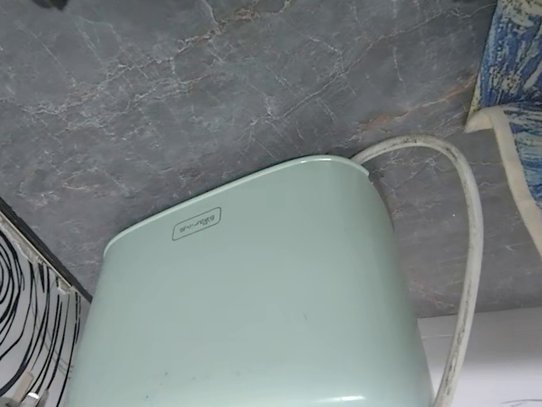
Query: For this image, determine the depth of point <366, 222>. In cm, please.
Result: Around 24.2 cm
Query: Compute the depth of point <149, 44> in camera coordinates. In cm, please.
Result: Around 22.3 cm
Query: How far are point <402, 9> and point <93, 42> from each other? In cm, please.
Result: Around 16.8 cm
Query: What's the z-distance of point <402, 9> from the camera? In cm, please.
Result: Around 21.7 cm
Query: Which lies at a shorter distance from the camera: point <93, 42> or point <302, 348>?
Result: Point <302, 348>
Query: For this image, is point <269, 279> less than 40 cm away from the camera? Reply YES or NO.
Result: YES
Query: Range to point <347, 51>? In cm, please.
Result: Around 23.2 cm
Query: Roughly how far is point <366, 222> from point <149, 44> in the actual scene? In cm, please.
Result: Around 15.7 cm
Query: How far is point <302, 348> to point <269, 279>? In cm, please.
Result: Around 4.2 cm
